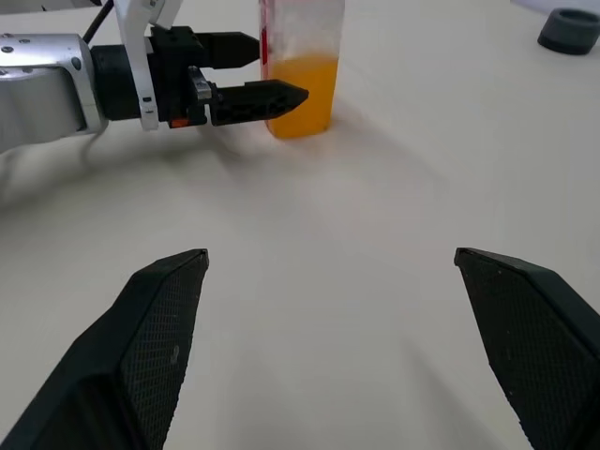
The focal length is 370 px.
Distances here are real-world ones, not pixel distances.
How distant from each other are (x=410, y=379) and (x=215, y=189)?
6.94 inches

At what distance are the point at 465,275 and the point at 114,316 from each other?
0.085 metres

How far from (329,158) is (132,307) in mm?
247

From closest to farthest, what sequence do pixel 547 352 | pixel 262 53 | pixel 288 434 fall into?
1. pixel 547 352
2. pixel 288 434
3. pixel 262 53

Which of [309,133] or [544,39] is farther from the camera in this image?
[544,39]

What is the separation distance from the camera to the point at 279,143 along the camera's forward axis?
0.309 meters

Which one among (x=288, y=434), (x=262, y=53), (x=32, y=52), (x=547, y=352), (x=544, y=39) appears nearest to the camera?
(x=547, y=352)

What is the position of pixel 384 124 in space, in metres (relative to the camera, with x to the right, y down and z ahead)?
(0.079, -0.091, 0.335)

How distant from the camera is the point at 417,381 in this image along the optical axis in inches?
6.47

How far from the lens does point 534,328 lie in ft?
0.230

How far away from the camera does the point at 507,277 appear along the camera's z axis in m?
0.079

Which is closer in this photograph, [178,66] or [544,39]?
[178,66]

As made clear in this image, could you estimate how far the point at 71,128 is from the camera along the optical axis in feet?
0.803

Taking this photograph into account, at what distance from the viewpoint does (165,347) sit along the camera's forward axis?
71 millimetres

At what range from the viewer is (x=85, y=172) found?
0.275 m

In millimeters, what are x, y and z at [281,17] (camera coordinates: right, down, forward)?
(-11, -147, 260)

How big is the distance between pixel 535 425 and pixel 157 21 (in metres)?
0.279

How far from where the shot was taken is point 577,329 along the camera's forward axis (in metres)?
0.061

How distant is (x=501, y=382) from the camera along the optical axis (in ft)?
0.267

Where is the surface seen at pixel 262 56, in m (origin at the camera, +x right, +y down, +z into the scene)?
(-0.027, -0.132, 0.288)

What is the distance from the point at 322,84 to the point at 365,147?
61mm

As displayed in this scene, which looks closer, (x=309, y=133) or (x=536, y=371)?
(x=536, y=371)
